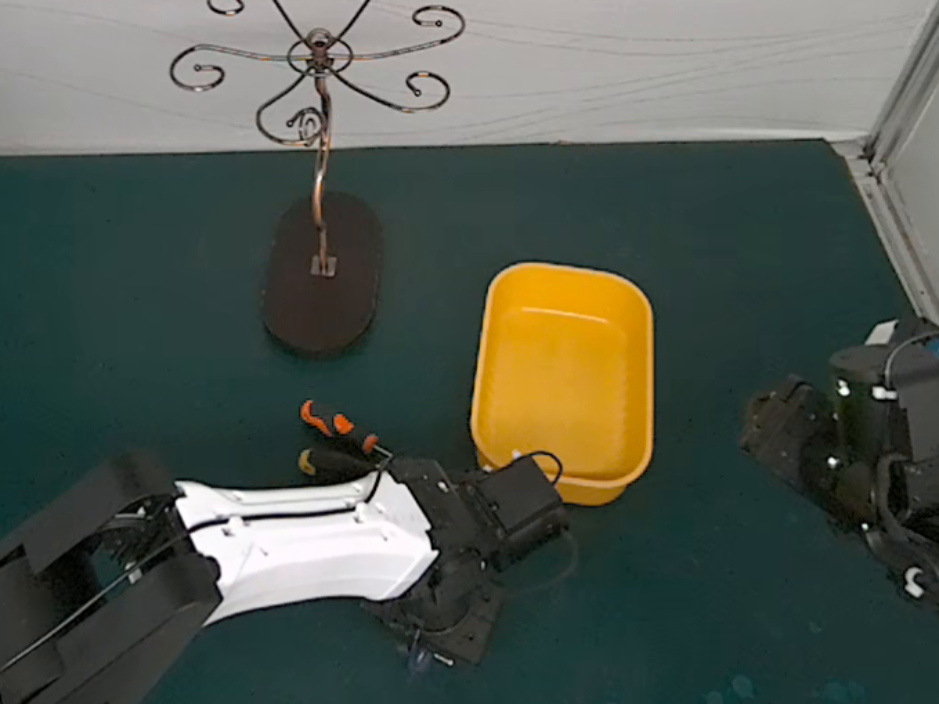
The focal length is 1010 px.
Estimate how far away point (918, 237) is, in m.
1.22
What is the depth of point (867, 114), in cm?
124.0
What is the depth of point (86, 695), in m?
0.46
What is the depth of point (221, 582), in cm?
48.6
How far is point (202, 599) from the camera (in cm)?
46.5
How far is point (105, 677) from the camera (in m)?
0.46
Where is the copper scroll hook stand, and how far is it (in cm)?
(298, 112), 79.8 cm
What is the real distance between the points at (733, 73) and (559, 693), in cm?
73.6
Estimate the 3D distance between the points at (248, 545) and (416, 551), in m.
0.13
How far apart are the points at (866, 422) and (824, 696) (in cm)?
37.3
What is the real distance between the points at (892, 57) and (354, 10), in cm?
67.8
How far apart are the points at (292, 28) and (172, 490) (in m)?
0.50
